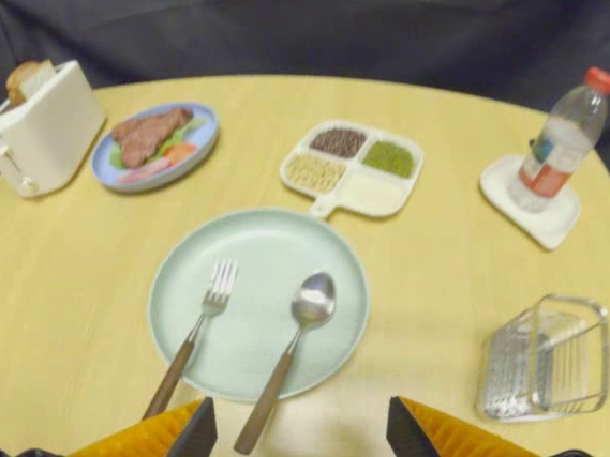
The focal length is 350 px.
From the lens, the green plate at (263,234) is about 0.36m away.
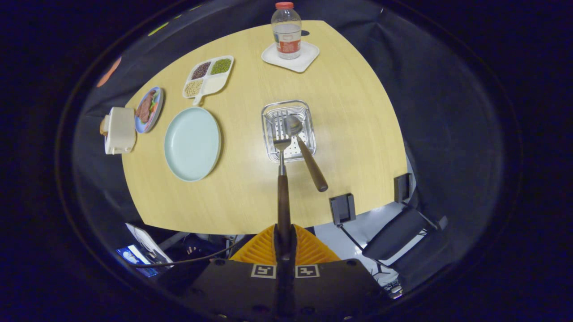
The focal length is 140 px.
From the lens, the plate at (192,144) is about 0.32m away.
